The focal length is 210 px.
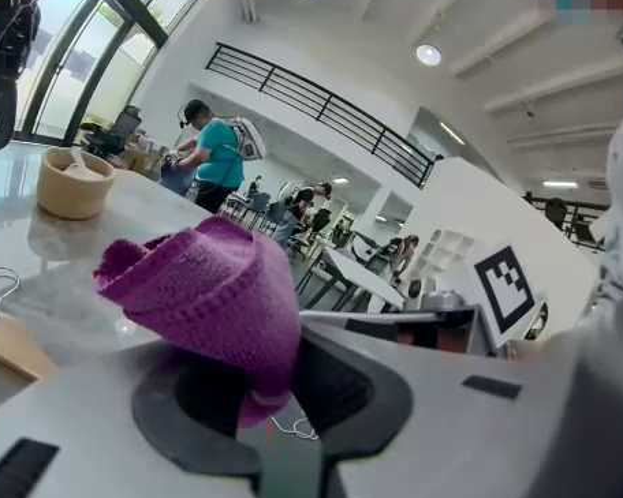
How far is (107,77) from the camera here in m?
1.522

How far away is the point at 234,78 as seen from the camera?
11.355 ft

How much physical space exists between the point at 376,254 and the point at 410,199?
6.374 ft

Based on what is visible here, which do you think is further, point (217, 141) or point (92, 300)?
point (217, 141)

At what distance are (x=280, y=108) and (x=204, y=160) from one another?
11.107ft

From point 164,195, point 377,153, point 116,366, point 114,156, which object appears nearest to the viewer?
point 116,366

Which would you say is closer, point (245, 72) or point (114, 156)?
point (114, 156)

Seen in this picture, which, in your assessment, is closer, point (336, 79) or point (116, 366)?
point (116, 366)

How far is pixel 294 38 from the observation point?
3458mm

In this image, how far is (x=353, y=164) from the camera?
4.450m

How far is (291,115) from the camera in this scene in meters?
3.922

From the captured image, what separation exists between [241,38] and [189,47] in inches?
60.13

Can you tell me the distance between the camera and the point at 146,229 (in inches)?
15.39

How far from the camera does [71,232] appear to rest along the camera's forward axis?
8.16 inches

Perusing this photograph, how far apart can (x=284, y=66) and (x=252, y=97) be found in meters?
1.154

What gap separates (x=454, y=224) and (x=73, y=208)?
14.442ft

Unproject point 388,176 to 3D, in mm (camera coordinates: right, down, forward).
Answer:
(1858, -1638, 4657)

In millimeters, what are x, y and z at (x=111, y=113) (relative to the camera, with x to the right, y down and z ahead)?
(-3460, -2357, 2052)

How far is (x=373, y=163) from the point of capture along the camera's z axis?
4.525 metres

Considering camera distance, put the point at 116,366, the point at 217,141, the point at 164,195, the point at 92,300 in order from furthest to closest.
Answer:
1. the point at 217,141
2. the point at 164,195
3. the point at 92,300
4. the point at 116,366

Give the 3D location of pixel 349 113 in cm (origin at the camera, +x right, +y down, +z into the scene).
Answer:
(98.2, -302.1, 415.4)

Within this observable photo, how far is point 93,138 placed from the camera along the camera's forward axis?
64.05 inches

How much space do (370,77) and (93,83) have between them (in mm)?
5747
